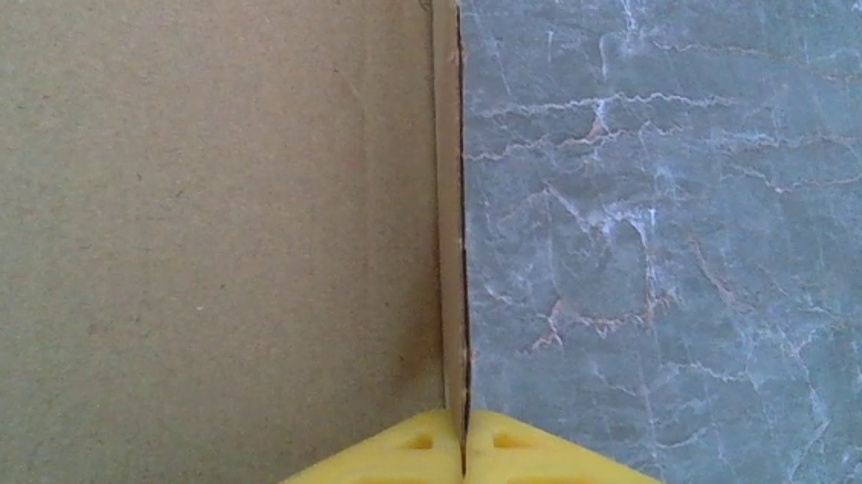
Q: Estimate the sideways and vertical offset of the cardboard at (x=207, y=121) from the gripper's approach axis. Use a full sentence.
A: In the gripper's frame, pointing the fingers straight at the cardboard at (x=207, y=121) calls for a shift of 0.048 m to the left and 0.040 m up.
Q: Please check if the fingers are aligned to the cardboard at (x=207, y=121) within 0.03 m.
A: nope
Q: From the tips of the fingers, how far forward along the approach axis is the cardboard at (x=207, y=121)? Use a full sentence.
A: Measured along the approach axis, the fingertips are short of the cardboard at (x=207, y=121) by 0.037 m.
